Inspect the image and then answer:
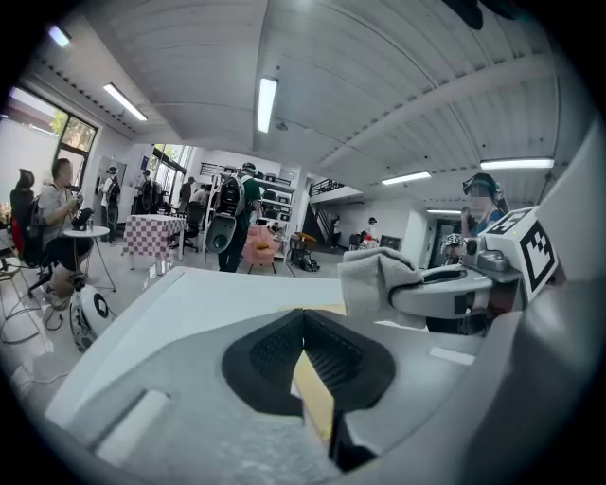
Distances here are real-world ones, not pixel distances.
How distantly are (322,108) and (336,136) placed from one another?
2.618 ft

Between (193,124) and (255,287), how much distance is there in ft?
13.64

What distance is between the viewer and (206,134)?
9.002 feet

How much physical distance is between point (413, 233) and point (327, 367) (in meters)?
6.01

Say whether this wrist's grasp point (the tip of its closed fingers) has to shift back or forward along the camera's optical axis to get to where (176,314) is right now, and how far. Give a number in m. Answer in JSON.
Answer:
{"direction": "forward", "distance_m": 0.106}

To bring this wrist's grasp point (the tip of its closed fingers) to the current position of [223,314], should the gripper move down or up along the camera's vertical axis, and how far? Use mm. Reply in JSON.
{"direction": "down", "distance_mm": 114}

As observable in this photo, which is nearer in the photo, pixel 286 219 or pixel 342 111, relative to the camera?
pixel 342 111

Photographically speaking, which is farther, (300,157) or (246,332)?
(300,157)

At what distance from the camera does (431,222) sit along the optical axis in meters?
4.78

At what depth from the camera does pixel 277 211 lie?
356.7 cm

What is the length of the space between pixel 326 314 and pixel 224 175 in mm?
3860

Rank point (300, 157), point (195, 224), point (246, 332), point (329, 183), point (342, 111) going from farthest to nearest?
point (329, 183) > point (300, 157) > point (195, 224) > point (342, 111) > point (246, 332)

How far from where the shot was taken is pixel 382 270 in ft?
0.46

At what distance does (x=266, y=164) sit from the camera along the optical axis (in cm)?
441.5

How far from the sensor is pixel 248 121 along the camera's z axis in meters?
2.35

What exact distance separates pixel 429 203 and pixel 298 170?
4.93 meters

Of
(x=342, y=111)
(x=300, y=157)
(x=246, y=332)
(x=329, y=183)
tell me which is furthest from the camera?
(x=329, y=183)

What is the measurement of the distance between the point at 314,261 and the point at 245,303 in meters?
3.20

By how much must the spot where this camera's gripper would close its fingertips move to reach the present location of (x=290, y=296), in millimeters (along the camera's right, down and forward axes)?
(-46, 127, 320)

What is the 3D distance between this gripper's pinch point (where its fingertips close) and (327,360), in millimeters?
44

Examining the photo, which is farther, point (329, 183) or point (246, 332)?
point (329, 183)

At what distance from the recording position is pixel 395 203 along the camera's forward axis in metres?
4.71

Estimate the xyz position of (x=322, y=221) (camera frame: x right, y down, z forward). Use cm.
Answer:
(82.4, -76.0, 578.1)

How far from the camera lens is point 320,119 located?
2137 millimetres

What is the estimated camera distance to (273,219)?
136.26 inches

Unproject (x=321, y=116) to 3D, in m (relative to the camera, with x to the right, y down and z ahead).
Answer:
(0.340, -2.177, 2.063)

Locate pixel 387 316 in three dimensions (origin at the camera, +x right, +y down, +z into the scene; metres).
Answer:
(0.101, 0.091, 0.142)
